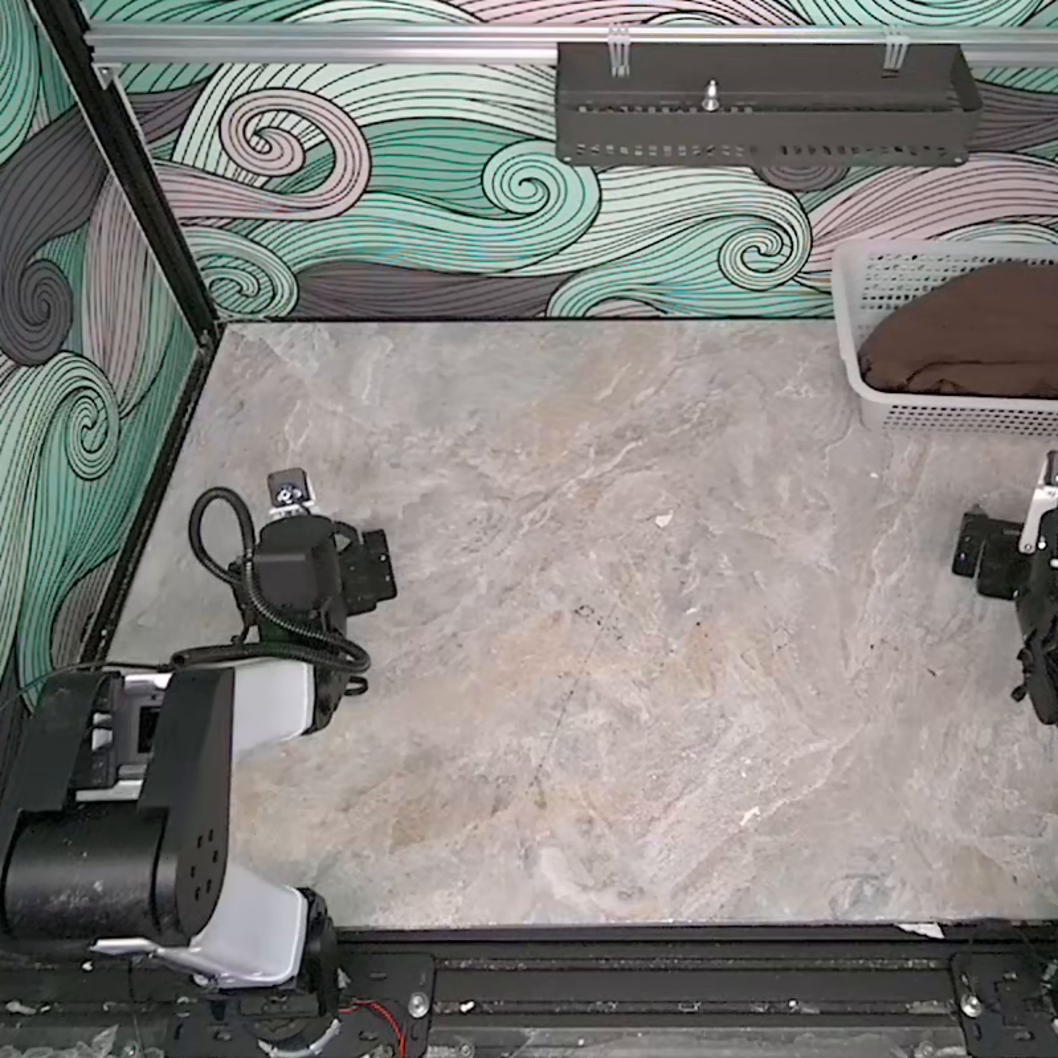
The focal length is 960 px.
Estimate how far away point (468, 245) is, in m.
1.213
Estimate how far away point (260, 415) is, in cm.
115.2
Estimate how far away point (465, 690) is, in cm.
92.5
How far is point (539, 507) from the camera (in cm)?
106.3
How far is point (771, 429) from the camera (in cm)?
114.1
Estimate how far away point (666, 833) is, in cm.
84.0
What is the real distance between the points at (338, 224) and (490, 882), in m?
0.756
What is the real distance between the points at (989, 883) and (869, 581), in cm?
29.6
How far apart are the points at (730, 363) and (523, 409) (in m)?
0.267
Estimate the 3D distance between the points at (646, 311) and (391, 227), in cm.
34.7
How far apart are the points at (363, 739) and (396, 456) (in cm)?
33.5
